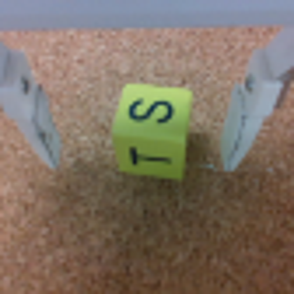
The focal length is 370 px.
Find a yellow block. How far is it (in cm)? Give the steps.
Location: (148, 131)
Endpoints: (145, 172), (155, 88)
Size in the image = √((155 - 145)² + (172 - 88)²) = 85 px
Actual size ≈ 4.0 cm
Distance from the camera = focal length · actual size / size in the image = 370 · 4.0 / 85 = 17.4 cm
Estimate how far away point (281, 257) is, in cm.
16.4
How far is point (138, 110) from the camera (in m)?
0.166
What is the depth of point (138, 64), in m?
0.233
